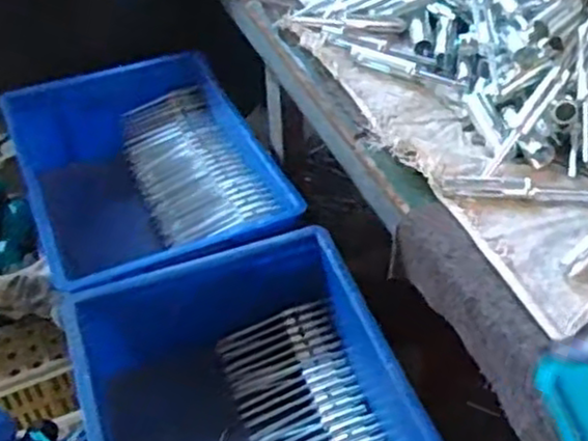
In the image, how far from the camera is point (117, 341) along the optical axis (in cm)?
82.1

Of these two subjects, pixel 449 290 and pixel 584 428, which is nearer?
pixel 584 428

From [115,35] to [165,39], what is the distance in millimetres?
92

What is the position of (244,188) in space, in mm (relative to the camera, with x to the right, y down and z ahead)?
(-63, -41, 939)

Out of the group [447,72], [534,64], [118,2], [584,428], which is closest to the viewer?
[584,428]

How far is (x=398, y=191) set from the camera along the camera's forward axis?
0.638m

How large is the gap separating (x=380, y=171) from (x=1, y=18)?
2.722 feet

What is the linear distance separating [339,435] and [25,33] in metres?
0.881

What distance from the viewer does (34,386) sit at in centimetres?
91.2

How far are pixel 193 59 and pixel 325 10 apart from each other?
31.2 cm

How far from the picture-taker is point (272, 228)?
33.63 inches

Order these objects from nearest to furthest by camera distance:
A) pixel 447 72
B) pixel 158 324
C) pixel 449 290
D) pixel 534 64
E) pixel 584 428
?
pixel 584 428 < pixel 449 290 < pixel 534 64 < pixel 447 72 < pixel 158 324

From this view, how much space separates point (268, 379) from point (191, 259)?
0.525 ft

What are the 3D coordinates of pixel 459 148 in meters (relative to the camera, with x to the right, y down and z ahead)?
(0.151, -0.065, 0.668)

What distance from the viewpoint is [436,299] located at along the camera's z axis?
0.615 meters

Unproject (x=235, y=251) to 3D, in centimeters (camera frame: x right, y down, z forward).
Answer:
(-6.5, 3.5, 83.4)

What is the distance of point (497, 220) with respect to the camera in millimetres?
602

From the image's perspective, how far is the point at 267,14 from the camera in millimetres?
853

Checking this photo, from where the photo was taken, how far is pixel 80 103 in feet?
3.633

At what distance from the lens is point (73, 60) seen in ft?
4.404

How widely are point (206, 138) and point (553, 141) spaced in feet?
1.836

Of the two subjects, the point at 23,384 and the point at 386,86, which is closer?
the point at 386,86

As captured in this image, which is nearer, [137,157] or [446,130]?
[446,130]
